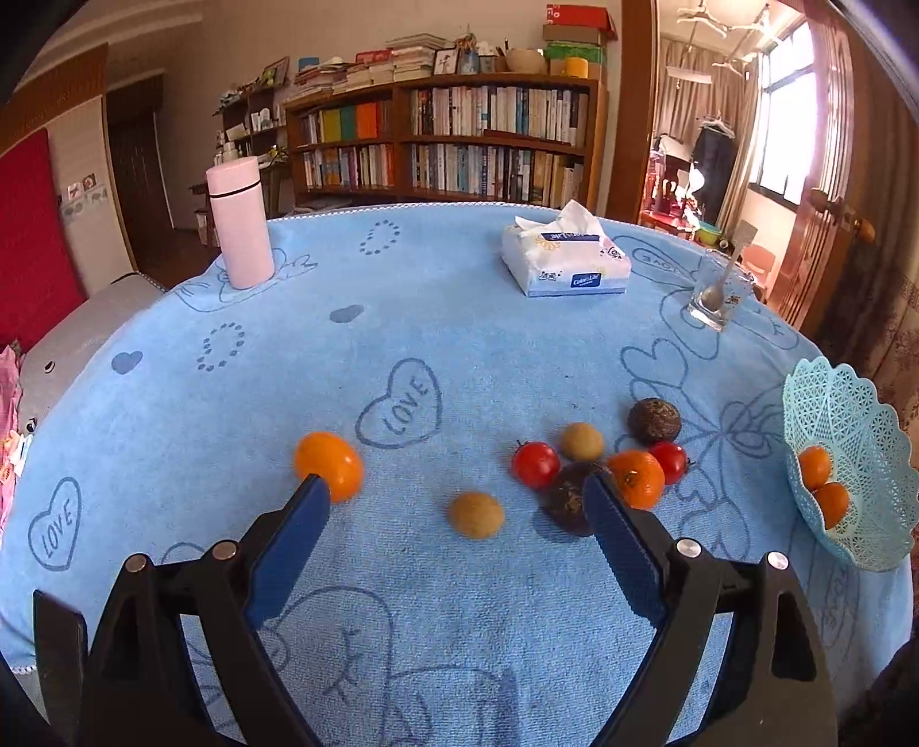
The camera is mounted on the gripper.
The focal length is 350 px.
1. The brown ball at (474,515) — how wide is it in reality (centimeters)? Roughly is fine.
3 cm.
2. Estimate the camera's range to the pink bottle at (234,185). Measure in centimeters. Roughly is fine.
29 cm.
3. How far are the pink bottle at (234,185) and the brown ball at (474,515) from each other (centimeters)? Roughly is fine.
39 cm.
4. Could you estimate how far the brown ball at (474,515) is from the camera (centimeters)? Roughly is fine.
17 cm.
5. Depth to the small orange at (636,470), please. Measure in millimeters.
171 mm.
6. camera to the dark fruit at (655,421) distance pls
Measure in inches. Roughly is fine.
8 in.
